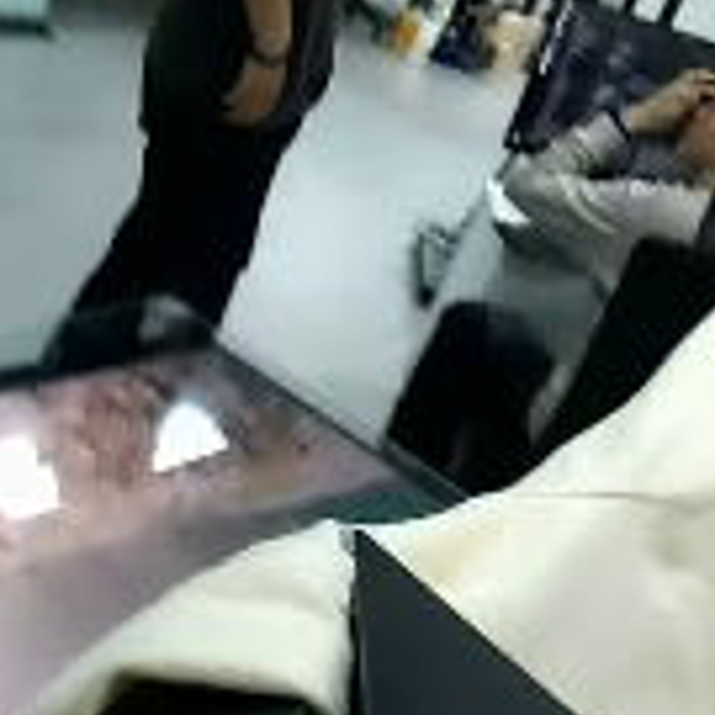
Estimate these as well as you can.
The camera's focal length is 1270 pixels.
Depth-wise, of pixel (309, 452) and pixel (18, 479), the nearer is pixel (18, 479).
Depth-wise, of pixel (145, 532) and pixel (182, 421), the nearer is pixel (145, 532).
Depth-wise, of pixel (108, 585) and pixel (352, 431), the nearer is pixel (108, 585).
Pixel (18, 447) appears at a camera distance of 47.0 inches.
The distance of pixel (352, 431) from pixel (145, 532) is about 14.2 inches.
